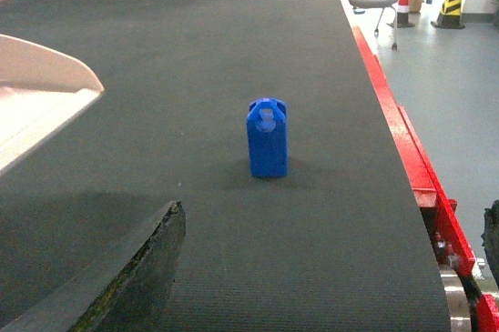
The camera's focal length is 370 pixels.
(1) Along the approach direction, how far must the gripper still advance to reach the dark conveyor belt? Answer in a sentence.
Solution: The fingertips would draw even with the dark conveyor belt after a forward move of 17.8 centimetres.
